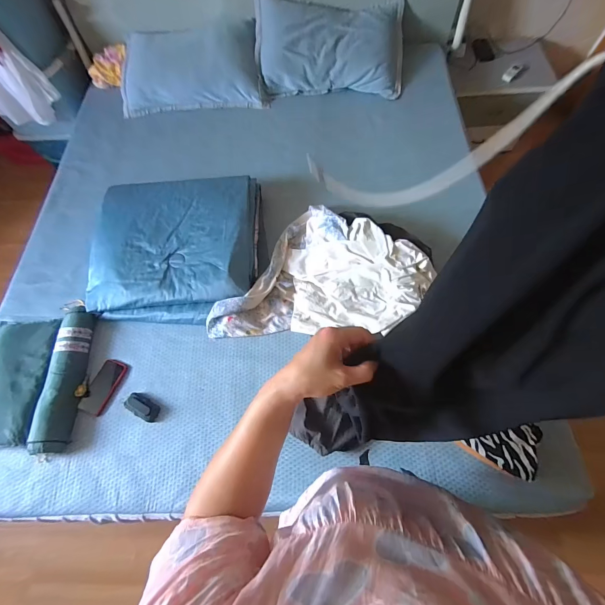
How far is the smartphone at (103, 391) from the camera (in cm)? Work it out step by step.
Edges: (119, 361), (87, 413)
True span across the line of sight ≈ 19.3 cm
Span in the image = √((119 - 87)² + (413 - 361)²) = 61 px
Focal length ≈ 310 px
Distance = focal length × true span / span in the image = 310 × 19.3 / 61 = 98.1 cm
